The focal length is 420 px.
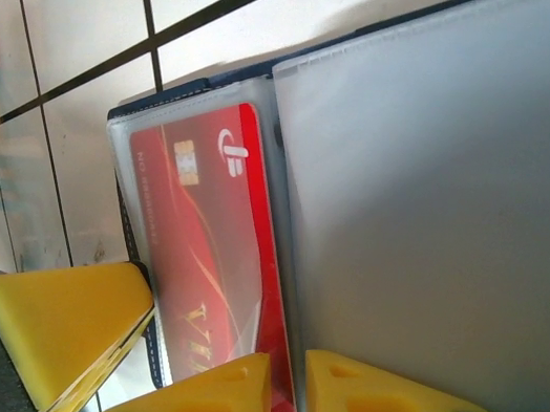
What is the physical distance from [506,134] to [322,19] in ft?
0.15

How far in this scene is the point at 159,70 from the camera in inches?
4.92

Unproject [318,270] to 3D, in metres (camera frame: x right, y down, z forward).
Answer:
(0.009, 0.013, 0.082)

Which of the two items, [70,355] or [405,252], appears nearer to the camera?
[405,252]

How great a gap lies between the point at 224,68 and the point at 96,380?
100 mm

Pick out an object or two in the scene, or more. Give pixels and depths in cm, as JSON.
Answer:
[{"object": "red card", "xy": [212, 248], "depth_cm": 10.1}]

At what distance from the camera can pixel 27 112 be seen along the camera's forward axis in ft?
0.68

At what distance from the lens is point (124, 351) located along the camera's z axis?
138 mm

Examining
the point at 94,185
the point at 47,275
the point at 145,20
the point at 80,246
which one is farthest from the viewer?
the point at 80,246

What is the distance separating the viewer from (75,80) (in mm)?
165

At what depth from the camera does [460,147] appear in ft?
0.19

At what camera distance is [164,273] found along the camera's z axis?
0.12m

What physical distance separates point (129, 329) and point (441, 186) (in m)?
0.09

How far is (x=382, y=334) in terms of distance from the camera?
2.92 inches

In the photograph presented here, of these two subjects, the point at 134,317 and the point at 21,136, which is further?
the point at 21,136

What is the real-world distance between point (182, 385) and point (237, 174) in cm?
4.3

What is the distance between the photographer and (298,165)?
79 millimetres

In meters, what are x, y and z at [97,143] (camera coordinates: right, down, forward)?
(-0.068, -0.024, 0.161)
